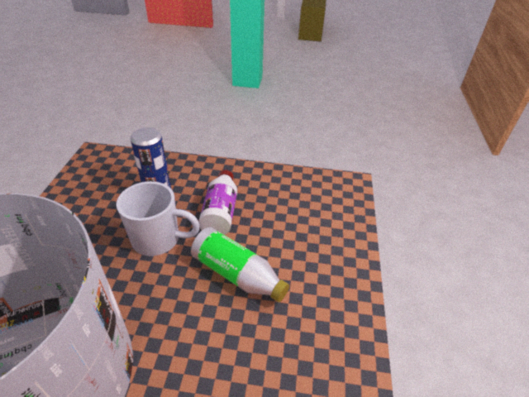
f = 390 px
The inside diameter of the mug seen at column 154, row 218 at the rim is 80 millimetres.
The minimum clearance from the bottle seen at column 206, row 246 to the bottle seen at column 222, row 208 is 16 millimetres.
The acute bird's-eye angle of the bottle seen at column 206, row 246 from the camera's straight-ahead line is 56 degrees.
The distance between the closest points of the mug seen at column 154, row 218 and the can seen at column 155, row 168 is 48 millimetres.
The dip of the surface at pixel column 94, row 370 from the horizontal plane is 90 degrees.
